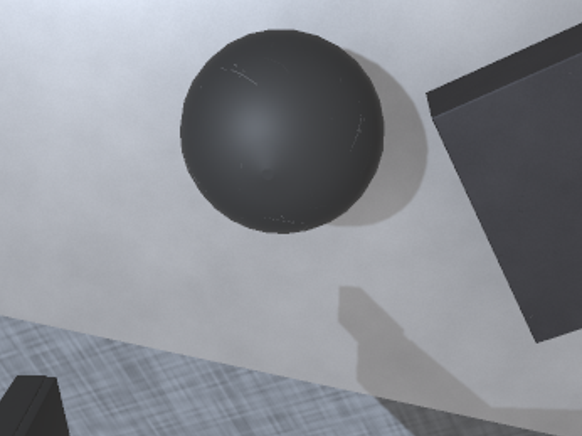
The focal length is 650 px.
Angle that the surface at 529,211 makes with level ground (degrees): 0
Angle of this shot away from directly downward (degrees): 29
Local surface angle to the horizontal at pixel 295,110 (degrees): 36
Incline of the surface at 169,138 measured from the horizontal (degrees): 0
